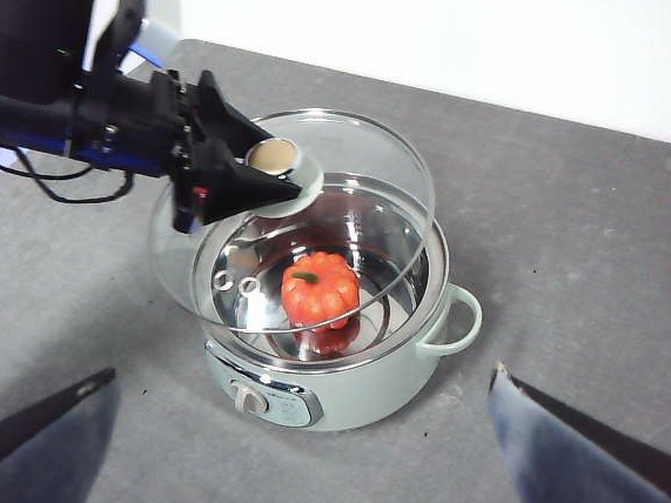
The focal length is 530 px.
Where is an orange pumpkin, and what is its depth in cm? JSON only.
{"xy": [319, 284], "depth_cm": 50.7}
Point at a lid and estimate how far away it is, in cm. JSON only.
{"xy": [369, 216], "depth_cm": 54.1}
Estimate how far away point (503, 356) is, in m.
0.56
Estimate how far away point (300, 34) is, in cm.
91.5
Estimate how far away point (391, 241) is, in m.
0.54
